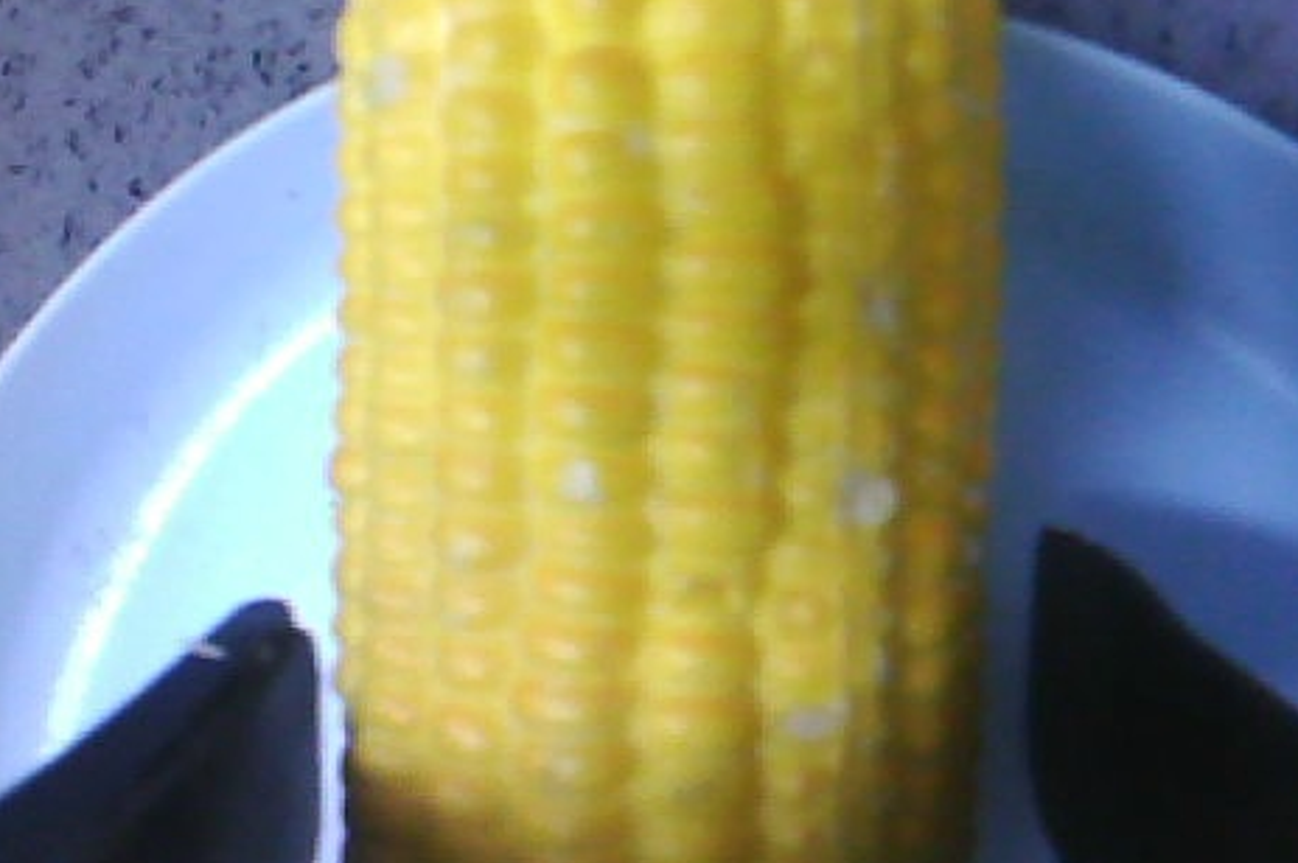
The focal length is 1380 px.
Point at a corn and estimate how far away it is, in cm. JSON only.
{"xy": [674, 29], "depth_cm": 8.7}
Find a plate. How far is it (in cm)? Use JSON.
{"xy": [1265, 393], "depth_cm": 12.9}
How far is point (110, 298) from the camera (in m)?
0.150
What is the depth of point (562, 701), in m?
0.088
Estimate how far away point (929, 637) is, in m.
0.094
